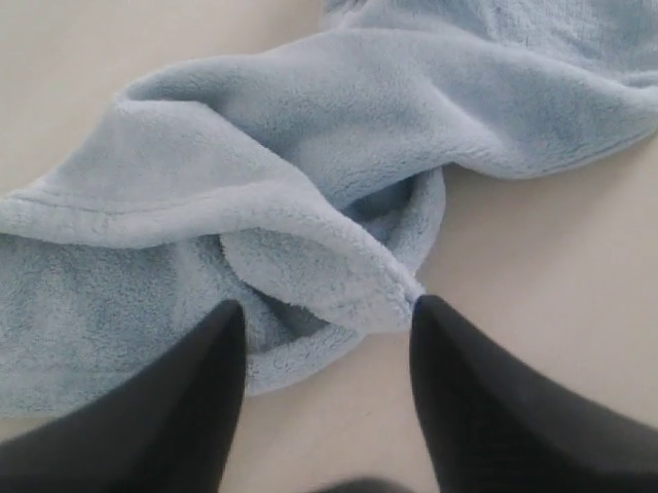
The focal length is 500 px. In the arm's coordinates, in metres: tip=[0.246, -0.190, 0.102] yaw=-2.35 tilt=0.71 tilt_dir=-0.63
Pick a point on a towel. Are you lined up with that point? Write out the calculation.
Towel: pixel (270, 180)
Spot straight below the gripper: (361, 380)
Offset right in the picture: about -0.033 m
Offset up in the picture: about 0.075 m
Picture right, in the arm's axes = (cos(yaw), sin(yaw)) = (cos(-2.35), sin(-2.35)) = (-0.703, -0.711)
Picture up, in the arm's axes = (-sin(yaw), cos(yaw)) = (0.711, -0.703)
Move = offset right * picture right + offset up * picture up = -0.033 * (-0.703, -0.711) + 0.075 * (0.711, -0.703) = (0.077, -0.029) m
New position = tip + move = (0.246, -0.190) + (0.077, -0.029) = (0.323, -0.219) m
Distance to move = sqrt(0.077^2 + (-0.029)^2) = 0.082 m
Lined up (within 0.02 m)? 0.082 >= 0.02, so no
